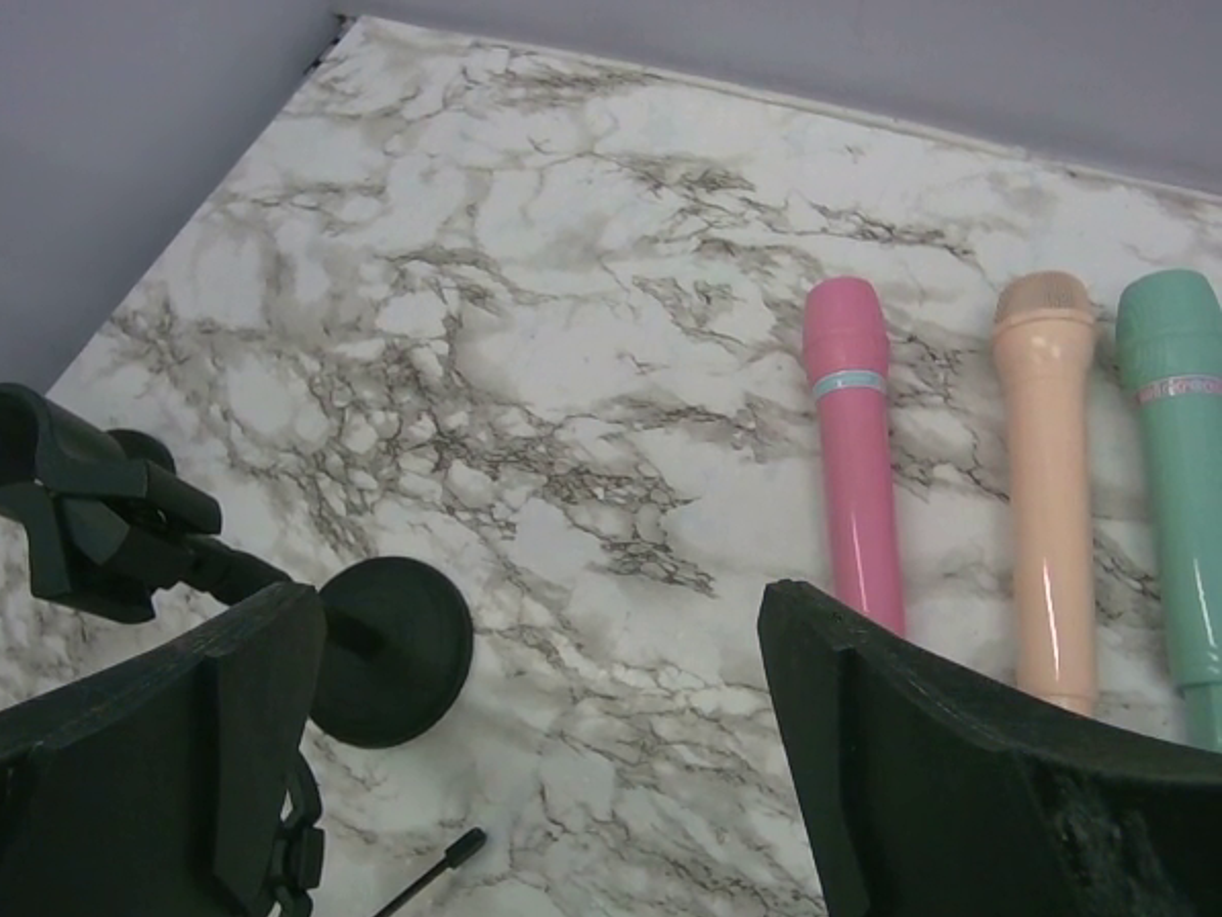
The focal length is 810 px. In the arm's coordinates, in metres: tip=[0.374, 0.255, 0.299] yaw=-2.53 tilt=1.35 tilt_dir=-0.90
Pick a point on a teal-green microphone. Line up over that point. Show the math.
Teal-green microphone: pixel (1169, 316)
Spot straight below the gripper: (712, 784)
Error right in the picture ≈ 0.241 m
Error up in the picture ≈ 0.196 m
Picture right, in the arm's axes = (cos(yaw), sin(yaw)) = (cos(-2.53), sin(-2.53)) = (-0.819, -0.574)
Picture up, in the arm's axes = (-sin(yaw), cos(yaw)) = (0.574, -0.819)
Move = error right * picture right + error up * picture up = 0.241 * (-0.819, -0.574) + 0.196 * (0.574, -0.819) = (-0.085, -0.299) m
Goal = tip + move = (0.374, 0.255) + (-0.085, -0.299) = (0.289, -0.044) m
Length of the move = sqrt((-0.085)^2 + (-0.299)^2) = 0.311 m
Lined up to begin with (within 0.02 m)? 0.311 >= 0.02, so no
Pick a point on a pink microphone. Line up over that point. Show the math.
Pink microphone: pixel (846, 346)
Spot straight below the gripper: (712, 784)
Error right in the picture ≈ 0.094 m
Error up in the picture ≈ 0.208 m
Picture right, in the arm's axes = (cos(yaw), sin(yaw)) = (cos(-2.53), sin(-2.53)) = (-0.819, -0.574)
Picture up, in the arm's axes = (-sin(yaw), cos(yaw)) = (0.574, -0.819)
Move = error right * picture right + error up * picture up = 0.094 * (-0.819, -0.574) + 0.208 * (0.574, -0.819) = (0.042, -0.224) m
Goal = tip + move = (0.374, 0.255) + (0.042, -0.224) = (0.416, 0.031) m
Length of the move = sqrt(0.042^2 + (-0.224)^2) = 0.228 m
Lined up to begin with (within 0.02 m)? 0.228 >= 0.02, so no
